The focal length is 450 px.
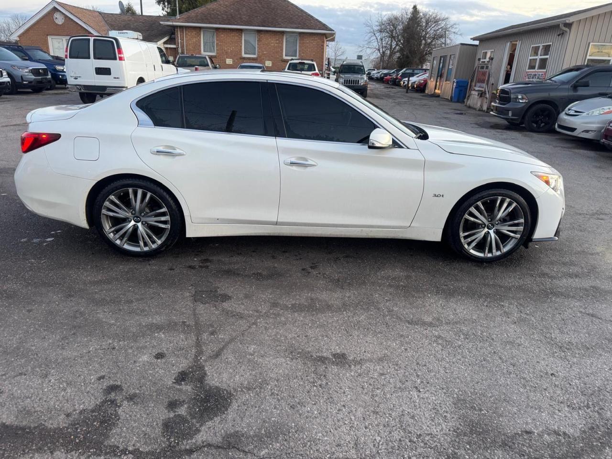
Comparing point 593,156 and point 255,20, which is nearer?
point 593,156

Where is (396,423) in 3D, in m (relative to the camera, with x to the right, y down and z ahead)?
(0.48, 1.03, 2.38)

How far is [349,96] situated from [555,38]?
1687cm

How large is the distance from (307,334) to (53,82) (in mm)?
22387

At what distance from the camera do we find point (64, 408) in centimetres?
238

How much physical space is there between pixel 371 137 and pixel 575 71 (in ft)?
42.9

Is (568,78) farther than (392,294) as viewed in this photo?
Yes

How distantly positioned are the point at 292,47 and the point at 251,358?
30.5 metres

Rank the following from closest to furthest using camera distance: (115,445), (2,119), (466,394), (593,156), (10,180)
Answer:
(115,445)
(466,394)
(10,180)
(593,156)
(2,119)

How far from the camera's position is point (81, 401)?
2.43 m

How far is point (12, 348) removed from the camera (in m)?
2.84

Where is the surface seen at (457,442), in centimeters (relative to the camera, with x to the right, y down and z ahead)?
(77, 108, 227)

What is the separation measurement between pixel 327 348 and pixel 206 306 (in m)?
1.02

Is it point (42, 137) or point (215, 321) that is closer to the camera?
point (215, 321)

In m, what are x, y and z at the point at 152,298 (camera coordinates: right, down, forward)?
(-1.20, 0.54, 3.49)

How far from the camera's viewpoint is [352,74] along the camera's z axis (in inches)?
977

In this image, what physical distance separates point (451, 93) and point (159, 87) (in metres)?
23.9

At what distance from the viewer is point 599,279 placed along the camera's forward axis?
13.5 ft

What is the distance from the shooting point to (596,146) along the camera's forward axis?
11.8 metres

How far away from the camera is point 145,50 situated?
16.3 meters

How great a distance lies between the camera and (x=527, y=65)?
18750 millimetres

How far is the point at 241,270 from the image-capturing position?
401 centimetres

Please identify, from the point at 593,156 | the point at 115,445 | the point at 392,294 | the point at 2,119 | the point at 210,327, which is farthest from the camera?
the point at 2,119
